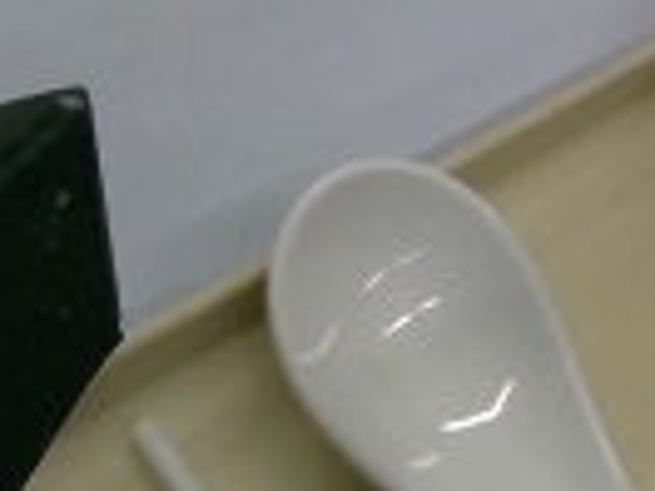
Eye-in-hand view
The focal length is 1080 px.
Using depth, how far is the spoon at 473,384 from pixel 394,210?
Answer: 1.1 in
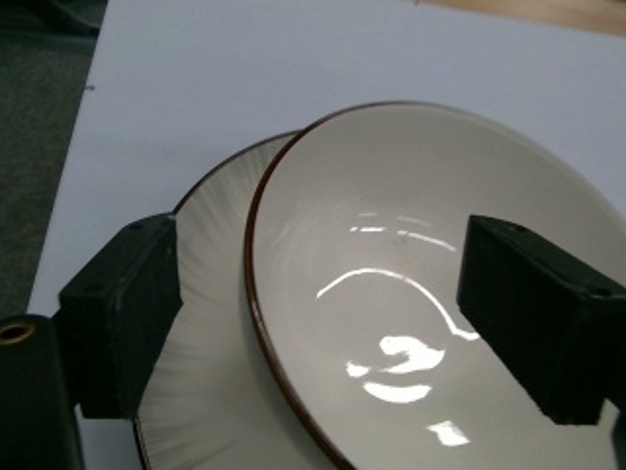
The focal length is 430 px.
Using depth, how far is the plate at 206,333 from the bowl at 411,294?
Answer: 3.4 in
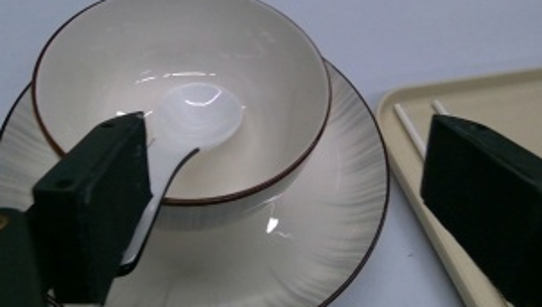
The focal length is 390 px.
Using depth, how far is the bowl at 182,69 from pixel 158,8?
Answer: 1.2 in
